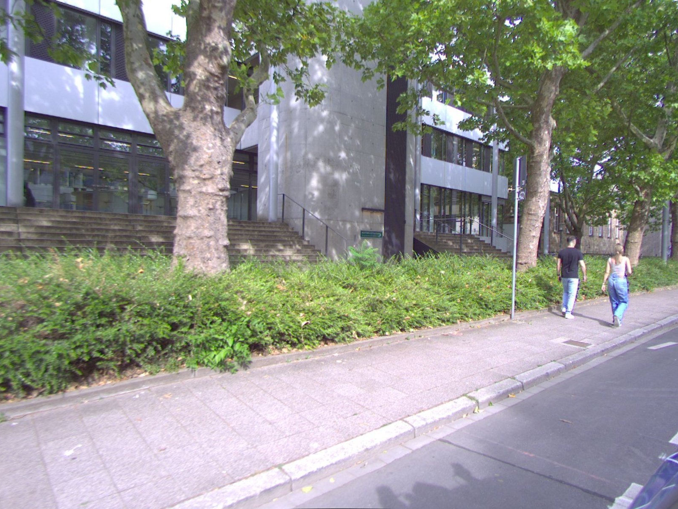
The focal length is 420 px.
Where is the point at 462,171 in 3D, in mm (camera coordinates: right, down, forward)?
(8699, -5668, 29575)

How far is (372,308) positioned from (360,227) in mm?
10139

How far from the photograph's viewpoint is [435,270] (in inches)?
364

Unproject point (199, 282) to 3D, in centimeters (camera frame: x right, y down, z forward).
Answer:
(-159, 30, 482)

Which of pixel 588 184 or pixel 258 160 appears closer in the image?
pixel 258 160

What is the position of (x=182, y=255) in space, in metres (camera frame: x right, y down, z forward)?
(-1.89, 0.00, 5.10)

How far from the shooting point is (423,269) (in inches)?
362

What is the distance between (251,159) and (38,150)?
12665mm

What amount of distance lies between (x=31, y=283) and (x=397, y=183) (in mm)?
15825

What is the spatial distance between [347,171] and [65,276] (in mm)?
13035

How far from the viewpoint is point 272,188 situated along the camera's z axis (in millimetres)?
15261

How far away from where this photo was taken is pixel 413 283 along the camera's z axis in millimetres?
7612

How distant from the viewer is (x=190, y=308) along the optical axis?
4.29 meters

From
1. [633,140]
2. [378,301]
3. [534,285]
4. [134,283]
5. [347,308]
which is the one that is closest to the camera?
[134,283]

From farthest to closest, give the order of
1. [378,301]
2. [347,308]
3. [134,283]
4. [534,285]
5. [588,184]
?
[588,184] > [534,285] > [378,301] > [347,308] > [134,283]

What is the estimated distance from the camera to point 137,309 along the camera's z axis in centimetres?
400

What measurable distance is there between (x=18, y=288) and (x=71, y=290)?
1.27 ft

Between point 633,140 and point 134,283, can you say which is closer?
point 134,283

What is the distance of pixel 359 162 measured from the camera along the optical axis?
657 inches

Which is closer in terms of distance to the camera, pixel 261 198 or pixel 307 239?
pixel 307 239

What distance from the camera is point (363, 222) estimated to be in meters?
16.9

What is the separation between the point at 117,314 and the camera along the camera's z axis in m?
3.95

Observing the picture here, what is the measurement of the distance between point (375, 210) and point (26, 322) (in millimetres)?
14481
